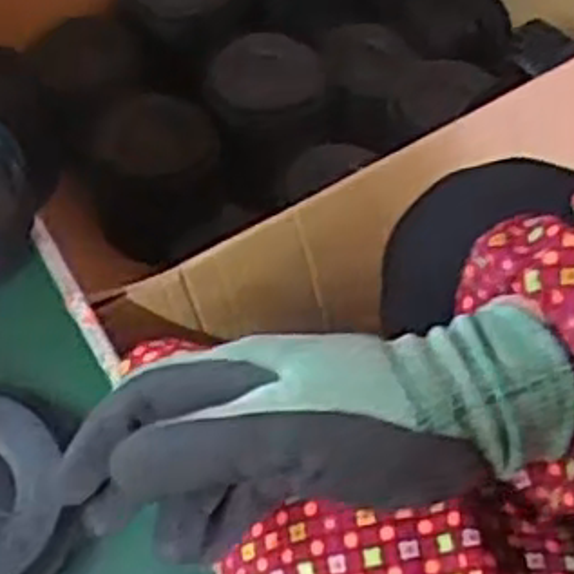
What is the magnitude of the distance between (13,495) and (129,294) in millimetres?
164

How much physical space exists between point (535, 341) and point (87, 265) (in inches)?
29.40

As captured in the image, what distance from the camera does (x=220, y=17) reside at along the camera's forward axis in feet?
3.601

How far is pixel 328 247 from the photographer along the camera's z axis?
763 mm

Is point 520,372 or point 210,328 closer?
point 520,372

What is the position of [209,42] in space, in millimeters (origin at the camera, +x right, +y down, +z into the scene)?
(-79, -248, 1092)

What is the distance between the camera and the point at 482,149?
2.621 feet

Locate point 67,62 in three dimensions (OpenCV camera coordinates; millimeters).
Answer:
(-214, -218, 1044)

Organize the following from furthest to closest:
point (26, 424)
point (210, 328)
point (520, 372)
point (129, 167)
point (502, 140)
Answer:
point (129, 167), point (502, 140), point (210, 328), point (26, 424), point (520, 372)

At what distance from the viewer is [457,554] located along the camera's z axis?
46.1 cm

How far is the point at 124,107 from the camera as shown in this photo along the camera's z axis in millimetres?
1055

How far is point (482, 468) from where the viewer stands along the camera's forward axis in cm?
38.6

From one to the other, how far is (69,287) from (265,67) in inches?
20.23

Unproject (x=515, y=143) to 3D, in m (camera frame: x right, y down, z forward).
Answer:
(0.170, -0.107, 0.817)

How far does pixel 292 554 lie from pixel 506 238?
0.568 feet

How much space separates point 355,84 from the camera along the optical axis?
3.635ft

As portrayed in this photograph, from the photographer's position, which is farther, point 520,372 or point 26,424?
point 26,424

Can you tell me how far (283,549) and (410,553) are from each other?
0.186 feet

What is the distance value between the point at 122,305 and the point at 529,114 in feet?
1.110

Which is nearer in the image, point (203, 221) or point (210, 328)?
point (210, 328)

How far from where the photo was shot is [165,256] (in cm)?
108.7

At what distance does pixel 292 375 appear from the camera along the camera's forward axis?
0.376m

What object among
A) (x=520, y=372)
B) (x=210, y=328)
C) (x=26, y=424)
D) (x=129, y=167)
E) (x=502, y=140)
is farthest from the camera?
(x=129, y=167)
